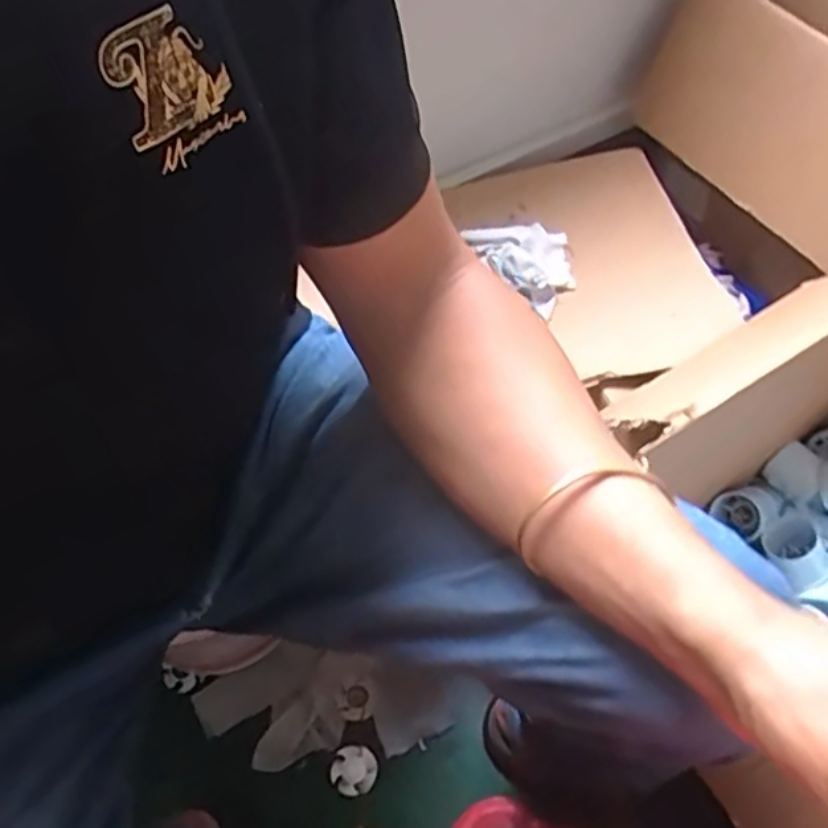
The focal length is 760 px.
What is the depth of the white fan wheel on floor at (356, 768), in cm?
77.6
